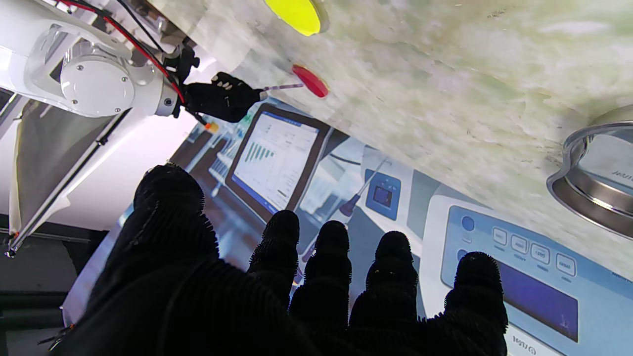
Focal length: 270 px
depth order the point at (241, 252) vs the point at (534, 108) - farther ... the point at (241, 252)
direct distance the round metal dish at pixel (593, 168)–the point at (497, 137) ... 8 centimeters
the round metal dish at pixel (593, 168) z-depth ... 23 centimeters
